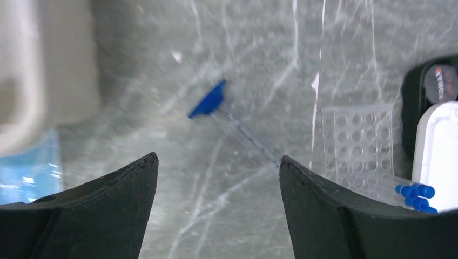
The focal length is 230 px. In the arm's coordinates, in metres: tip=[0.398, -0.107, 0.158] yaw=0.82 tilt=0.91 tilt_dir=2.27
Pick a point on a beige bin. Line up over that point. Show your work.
Beige bin: at (49, 95)
Going straight down, the gripper lands at: (206, 146)
Offset right in the picture ≈ -0.120 m
Offset up in the picture ≈ 0.042 m
Picture right, in the arm's axes = (cos(yaw), sin(yaw)) = (cos(0.82), sin(0.82)) = (0.682, 0.731)
Picture up, in the arm's axes = (-sin(yaw), cos(yaw)) = (-0.731, 0.682)
Move = offset right × picture right + offset up × picture up = -0.120 × (0.682, 0.731) + 0.042 × (-0.731, 0.682) = (-0.113, -0.059) m
New position = tip + move = (0.398, -0.107) + (-0.113, -0.059) = (0.285, -0.166) m
Distance to move = √((-0.113)² + (-0.059)²) = 0.127 m
Lined up before the move (within 0.02 m)? 0.127 ≥ 0.02, so no
